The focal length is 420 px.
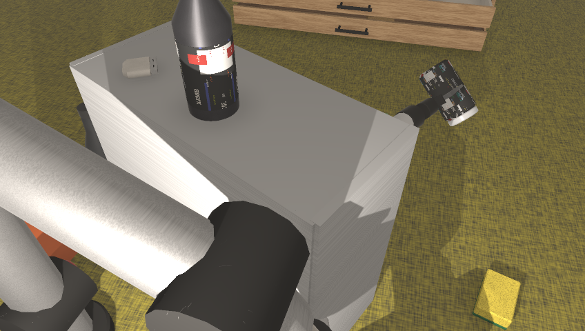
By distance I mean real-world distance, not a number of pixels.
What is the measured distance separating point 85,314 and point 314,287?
414mm

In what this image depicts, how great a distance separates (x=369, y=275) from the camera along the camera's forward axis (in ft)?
2.090

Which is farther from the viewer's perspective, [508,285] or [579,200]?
[579,200]

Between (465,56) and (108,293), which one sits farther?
(465,56)

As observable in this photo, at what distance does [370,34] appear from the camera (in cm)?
142.2

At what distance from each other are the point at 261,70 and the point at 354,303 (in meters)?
0.374

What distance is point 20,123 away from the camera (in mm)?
321

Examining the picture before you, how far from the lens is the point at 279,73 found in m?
0.569

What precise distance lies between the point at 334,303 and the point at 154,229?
12.74 inches

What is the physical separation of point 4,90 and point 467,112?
1.267 m

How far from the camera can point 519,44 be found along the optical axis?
4.729 ft

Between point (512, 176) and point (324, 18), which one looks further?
point (324, 18)

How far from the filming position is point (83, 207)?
0.301 meters

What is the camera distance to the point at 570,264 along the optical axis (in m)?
0.810

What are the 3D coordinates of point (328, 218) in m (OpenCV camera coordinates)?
(0.033, 0.048, 0.389)

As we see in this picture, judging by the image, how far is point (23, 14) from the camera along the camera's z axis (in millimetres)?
1588

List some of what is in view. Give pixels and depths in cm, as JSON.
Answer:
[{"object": "jar", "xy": [444, 83], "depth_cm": 101.2}, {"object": "sponge", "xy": [497, 299], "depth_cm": 72.4}, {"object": "plug", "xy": [140, 67], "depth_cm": 55.8}]

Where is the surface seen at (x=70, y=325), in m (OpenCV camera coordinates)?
(-0.316, 0.228, 0.605)
